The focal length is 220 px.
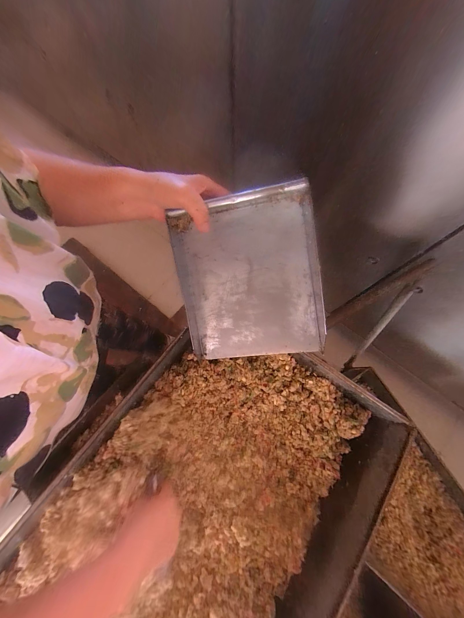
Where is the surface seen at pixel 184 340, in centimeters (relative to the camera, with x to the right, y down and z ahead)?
(-10.6, 7.0, 47.9)

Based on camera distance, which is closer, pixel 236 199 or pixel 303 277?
pixel 236 199

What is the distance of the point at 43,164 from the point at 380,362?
1527mm

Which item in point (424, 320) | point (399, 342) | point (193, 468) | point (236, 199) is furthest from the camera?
point (399, 342)

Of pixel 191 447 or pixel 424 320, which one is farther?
pixel 424 320

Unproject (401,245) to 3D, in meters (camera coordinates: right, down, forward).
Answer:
(0.519, -0.195, 0.663)

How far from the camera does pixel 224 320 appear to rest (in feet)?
1.28

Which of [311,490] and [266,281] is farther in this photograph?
[311,490]

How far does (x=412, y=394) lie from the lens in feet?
3.93

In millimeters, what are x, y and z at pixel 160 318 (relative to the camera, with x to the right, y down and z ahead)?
(-394, 51, 1199)

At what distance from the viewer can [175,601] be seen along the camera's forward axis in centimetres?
36.5

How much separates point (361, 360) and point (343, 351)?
1.233ft

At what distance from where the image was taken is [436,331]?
1.01m

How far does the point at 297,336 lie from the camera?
1.230 ft

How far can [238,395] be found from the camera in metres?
0.48

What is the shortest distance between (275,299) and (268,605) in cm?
51.1

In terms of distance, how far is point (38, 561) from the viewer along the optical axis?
348 mm

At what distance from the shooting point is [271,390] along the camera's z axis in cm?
49.6

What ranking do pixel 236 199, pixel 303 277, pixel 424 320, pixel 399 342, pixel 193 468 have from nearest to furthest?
pixel 236 199, pixel 303 277, pixel 193 468, pixel 424 320, pixel 399 342

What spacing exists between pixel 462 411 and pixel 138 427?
1.51 m

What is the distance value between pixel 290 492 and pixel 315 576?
129 mm

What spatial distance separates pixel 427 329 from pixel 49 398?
4.536 ft

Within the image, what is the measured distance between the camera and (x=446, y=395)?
1101mm
